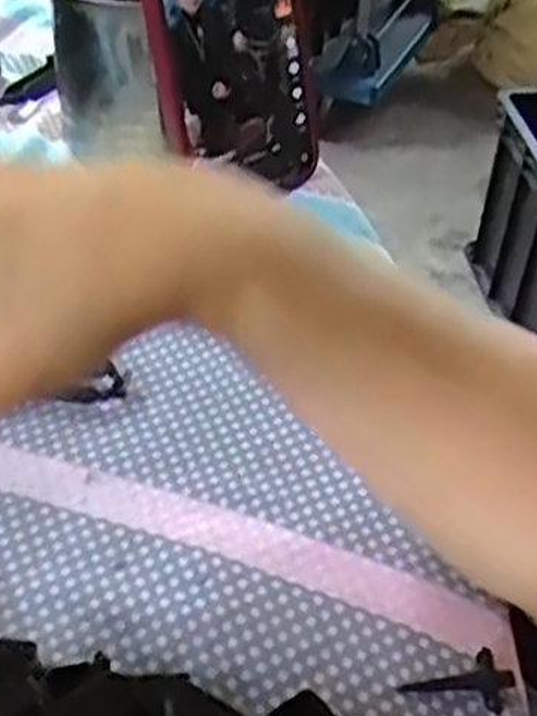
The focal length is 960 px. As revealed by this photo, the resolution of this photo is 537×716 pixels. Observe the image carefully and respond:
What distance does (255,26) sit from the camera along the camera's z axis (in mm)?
424

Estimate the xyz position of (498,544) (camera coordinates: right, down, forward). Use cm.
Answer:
(6.6, 5.4, 28.0)

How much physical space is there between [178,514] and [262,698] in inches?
2.69

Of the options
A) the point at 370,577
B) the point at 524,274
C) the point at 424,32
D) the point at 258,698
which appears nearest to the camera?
the point at 258,698

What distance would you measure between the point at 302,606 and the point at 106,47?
27.7cm

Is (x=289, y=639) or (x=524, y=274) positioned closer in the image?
(x=289, y=639)

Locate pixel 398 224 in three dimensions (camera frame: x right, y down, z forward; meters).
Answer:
(0.246, -0.252, 1.834)

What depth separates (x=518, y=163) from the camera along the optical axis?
152.0 centimetres

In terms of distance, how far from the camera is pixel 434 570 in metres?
0.31

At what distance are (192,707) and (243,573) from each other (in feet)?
0.22

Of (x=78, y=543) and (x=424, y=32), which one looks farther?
(x=424, y=32)

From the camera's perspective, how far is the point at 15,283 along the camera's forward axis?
0.21 m

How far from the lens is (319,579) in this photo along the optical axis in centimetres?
30.4

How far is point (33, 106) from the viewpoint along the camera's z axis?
1.658 feet

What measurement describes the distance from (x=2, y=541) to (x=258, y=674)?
0.09 meters

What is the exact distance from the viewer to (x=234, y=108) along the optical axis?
1.404 ft

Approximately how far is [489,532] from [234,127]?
0.23m

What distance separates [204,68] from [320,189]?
0.09m

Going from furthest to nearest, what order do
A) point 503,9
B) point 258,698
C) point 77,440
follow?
point 503,9 > point 77,440 > point 258,698

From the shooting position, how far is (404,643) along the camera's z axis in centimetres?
28.9

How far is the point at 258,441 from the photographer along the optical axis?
345 mm

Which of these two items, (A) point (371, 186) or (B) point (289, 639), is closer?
(B) point (289, 639)

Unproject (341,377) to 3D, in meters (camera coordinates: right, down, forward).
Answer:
(0.019, 0.005, 0.251)
